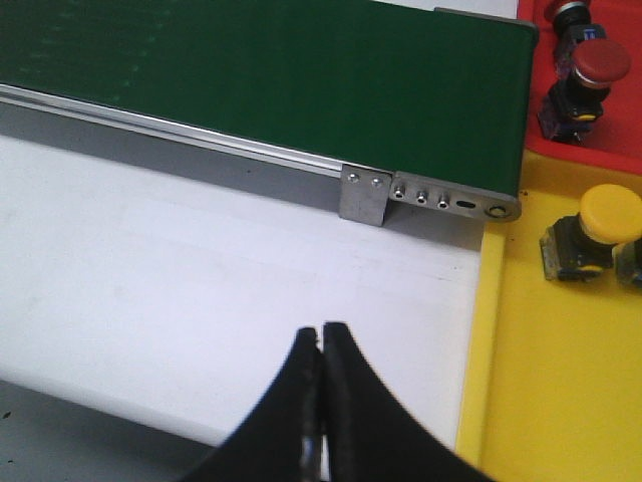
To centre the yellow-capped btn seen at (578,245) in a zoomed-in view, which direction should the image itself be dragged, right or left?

Left

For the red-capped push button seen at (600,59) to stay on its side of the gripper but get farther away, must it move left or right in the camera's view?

Right

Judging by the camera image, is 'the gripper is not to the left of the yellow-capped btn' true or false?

False

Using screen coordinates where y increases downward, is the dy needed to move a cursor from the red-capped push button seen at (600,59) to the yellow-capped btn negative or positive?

Positive

